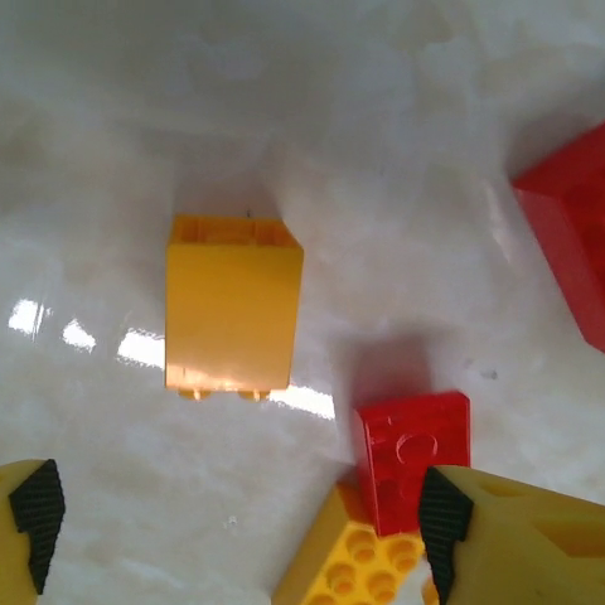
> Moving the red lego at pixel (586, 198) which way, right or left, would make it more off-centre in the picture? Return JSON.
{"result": "right"}
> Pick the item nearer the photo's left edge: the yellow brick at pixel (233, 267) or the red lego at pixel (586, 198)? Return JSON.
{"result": "the yellow brick"}
